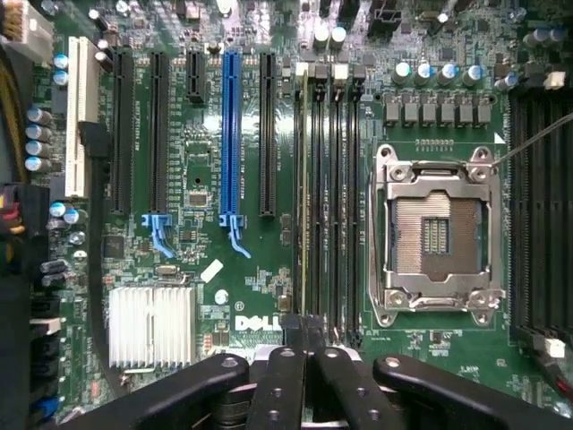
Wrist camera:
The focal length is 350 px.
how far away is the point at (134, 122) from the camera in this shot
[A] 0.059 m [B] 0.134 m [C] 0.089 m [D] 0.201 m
D
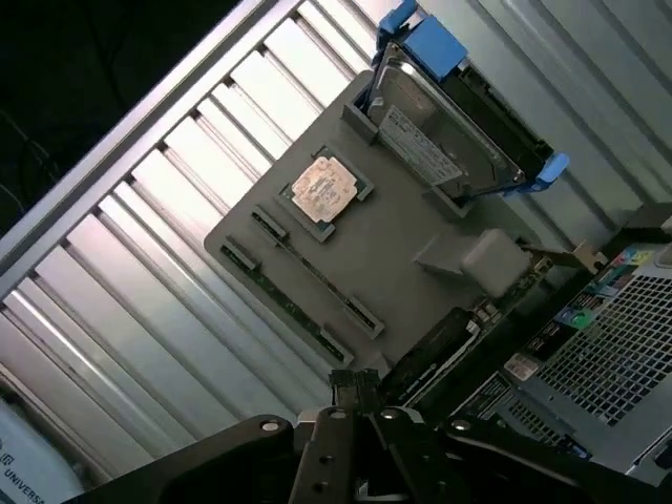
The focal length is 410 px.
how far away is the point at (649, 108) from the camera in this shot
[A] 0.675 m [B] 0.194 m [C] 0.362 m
C
